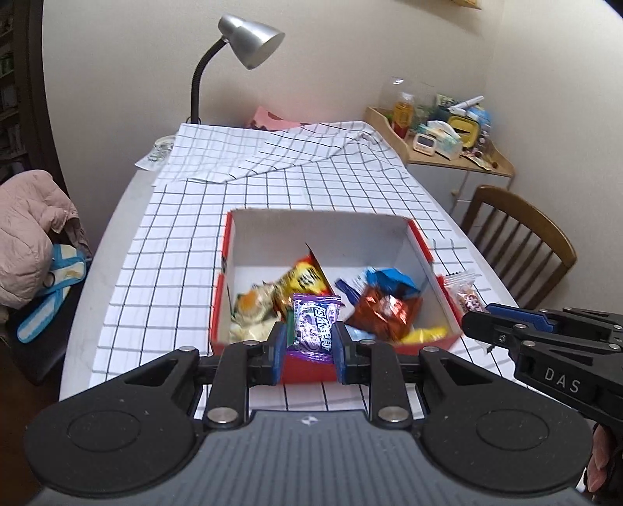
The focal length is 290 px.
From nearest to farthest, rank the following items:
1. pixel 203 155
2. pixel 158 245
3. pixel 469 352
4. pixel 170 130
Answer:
pixel 469 352, pixel 158 245, pixel 203 155, pixel 170 130

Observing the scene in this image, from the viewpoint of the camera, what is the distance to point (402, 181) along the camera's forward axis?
774 mm

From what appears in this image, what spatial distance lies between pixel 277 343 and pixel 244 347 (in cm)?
1.7

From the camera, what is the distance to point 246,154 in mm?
772

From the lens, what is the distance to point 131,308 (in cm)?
37.6

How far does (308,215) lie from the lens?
0.421 meters

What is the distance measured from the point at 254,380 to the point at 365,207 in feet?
1.951

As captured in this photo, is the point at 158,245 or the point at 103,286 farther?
the point at 158,245

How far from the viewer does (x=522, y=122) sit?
88.4 centimetres

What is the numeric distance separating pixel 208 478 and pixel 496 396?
0.070 m

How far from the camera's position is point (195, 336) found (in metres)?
0.365

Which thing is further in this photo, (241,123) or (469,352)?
(241,123)

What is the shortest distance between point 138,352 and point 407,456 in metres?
0.385

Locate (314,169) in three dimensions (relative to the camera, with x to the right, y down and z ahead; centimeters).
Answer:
(1.5, -23.9, 75.1)

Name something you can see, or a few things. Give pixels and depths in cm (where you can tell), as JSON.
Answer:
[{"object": "checked worktop", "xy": [183, 233], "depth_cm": 50.8}, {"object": "red box", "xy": [249, 334]}, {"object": "purple candy", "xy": [315, 324], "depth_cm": 15.5}]

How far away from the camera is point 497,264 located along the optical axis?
0.953 m

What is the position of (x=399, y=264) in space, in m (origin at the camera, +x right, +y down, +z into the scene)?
(0.154, 0.008, 0.479)

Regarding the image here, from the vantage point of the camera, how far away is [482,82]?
99.0 cm
